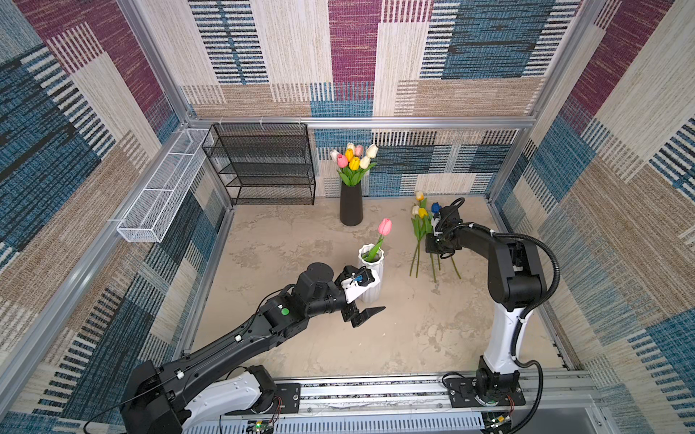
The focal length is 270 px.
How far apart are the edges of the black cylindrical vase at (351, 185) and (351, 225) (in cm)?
19.7
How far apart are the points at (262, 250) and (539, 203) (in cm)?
103.9
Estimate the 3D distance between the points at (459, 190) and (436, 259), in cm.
42.5
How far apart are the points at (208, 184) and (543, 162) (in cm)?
126.0
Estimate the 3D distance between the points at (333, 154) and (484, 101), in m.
0.56
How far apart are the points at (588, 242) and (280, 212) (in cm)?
106.8
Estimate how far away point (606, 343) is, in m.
0.73
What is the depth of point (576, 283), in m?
0.82
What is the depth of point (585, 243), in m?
0.79
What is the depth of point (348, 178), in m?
0.97
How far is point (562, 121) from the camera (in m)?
0.86
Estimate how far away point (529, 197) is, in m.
1.04
